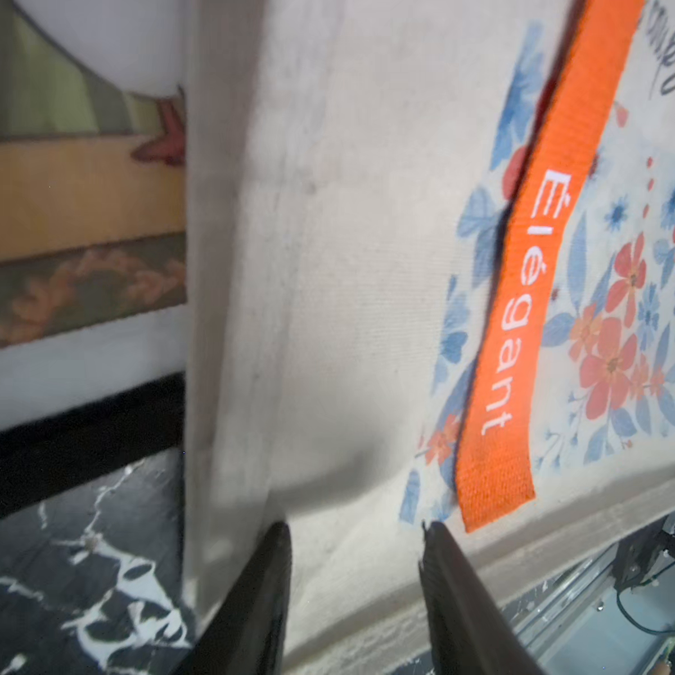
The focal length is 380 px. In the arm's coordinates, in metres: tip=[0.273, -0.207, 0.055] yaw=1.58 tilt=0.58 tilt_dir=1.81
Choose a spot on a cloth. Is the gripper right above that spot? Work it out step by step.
Cloth: at (363, 108)
Spot straight below the gripper: (293, 448)
Gap right in the picture ≈ 0.006 m
Gap up in the picture ≈ 0.092 m
Picture right, in the arm's axes = (cos(yaw), sin(yaw)) = (cos(1.58), sin(1.58)) = (-0.009, 1.000)
Picture up, in the arm's axes = (-sin(yaw), cos(yaw)) = (-1.000, -0.009)
Move = gap right * picture right + gap up * picture up = 0.006 * (-0.009, 1.000) + 0.092 * (-1.000, -0.009) = (-0.092, 0.005) m
Target = tip + move = (0.273, -0.207) + (-0.092, 0.005) = (0.181, -0.202) m
Distance to move = sqrt((-0.092)^2 + 0.005^2) = 0.092 m
Lined up (within 0.02 m)? 0.092 >= 0.02, so no
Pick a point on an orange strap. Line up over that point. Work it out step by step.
Orange strap: at (569, 118)
Spot straight below the gripper: (293, 448)
Gap right in the picture ≈ 0.074 m
Gap up in the picture ≈ 0.095 m
Picture right, in the arm's axes = (cos(yaw), sin(yaw)) = (cos(1.58), sin(1.58)) = (-0.009, 1.000)
Picture up, in the arm's axes = (-sin(yaw), cos(yaw)) = (-1.000, -0.009)
Move = gap right * picture right + gap up * picture up = 0.074 * (-0.009, 1.000) + 0.095 * (-1.000, -0.009) = (-0.096, 0.073) m
Target = tip + move = (0.273, -0.207) + (-0.096, 0.073) = (0.177, -0.134) m
Distance to move = sqrt((-0.096)^2 + 0.073^2) = 0.121 m
Lined up before the move (within 0.02 m)? 0.121 >= 0.02, so no
